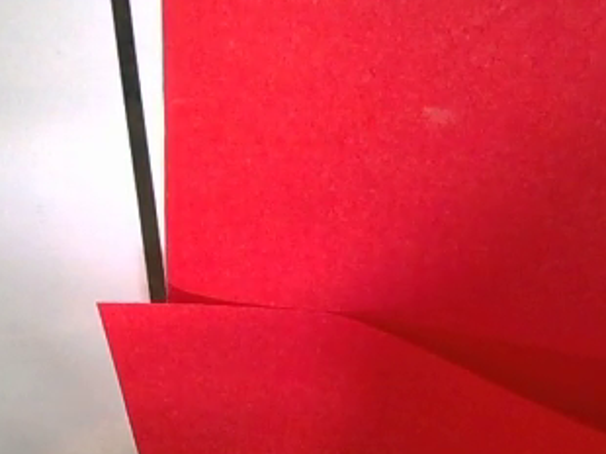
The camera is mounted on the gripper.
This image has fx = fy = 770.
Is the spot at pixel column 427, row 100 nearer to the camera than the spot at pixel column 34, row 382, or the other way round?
The spot at pixel column 427, row 100
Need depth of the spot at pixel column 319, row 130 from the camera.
8.7cm
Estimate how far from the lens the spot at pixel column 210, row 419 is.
10.7cm
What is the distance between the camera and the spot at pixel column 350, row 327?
8.8cm
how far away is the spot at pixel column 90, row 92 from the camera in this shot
11.5cm
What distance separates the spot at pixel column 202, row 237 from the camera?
10.3cm
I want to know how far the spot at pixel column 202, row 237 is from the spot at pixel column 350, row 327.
2.6cm
